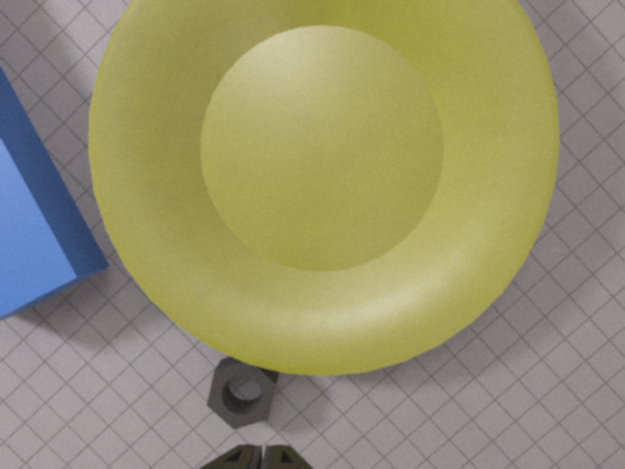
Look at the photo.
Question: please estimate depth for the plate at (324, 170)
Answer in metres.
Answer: Somewhere near 0.186 m.

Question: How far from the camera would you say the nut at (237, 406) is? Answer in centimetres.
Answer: Roughly 19.1 cm from the viewpoint.

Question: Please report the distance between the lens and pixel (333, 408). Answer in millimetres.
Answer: The depth is 198 mm.

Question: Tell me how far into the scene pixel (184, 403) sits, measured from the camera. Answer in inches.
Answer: Pixel (184, 403) sits about 7.8 in away.

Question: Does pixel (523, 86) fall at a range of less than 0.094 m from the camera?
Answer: no

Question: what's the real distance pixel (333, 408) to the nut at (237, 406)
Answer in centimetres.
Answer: Around 4.1 cm, point to point.

